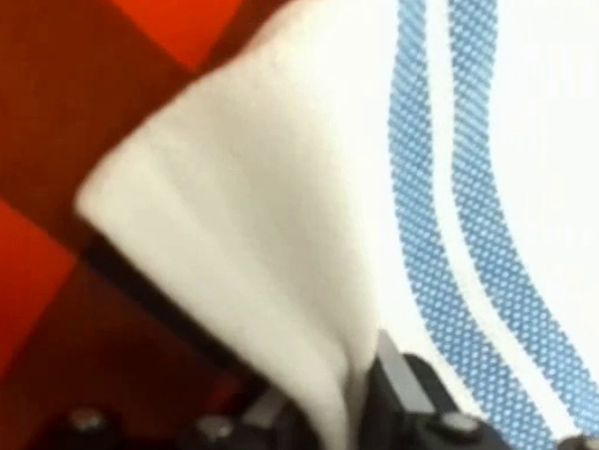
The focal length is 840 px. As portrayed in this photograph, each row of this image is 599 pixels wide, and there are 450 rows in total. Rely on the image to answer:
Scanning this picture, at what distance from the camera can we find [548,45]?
190 mm

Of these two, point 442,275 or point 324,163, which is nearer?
point 324,163

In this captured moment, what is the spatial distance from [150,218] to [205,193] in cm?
1.1

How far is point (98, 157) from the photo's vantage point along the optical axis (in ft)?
0.510

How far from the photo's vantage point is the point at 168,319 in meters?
0.166

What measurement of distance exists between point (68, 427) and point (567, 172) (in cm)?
12.8

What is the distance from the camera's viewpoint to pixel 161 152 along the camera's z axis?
155mm

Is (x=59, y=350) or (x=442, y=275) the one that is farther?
(x=442, y=275)

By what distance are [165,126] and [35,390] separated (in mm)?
55

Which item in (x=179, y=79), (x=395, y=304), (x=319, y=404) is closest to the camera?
(x=319, y=404)

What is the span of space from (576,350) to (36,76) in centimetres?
13.7

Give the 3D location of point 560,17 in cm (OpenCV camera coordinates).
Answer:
(5.3, -4.2, 19.0)

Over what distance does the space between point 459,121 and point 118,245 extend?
7.6 centimetres

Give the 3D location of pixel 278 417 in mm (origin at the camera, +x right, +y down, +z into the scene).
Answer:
(-4, 32, 139)

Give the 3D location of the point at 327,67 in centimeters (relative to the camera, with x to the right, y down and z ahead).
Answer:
(0.5, -2.9, 16.0)

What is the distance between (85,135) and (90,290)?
29 mm

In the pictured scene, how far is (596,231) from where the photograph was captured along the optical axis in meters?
0.206

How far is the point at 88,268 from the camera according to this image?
0.156 metres

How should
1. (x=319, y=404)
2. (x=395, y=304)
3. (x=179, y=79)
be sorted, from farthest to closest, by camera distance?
1. (x=395, y=304)
2. (x=179, y=79)
3. (x=319, y=404)

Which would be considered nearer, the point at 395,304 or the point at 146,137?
the point at 146,137

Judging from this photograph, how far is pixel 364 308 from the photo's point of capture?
16.0 cm

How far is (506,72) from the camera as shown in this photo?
186mm

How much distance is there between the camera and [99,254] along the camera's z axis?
15.7cm
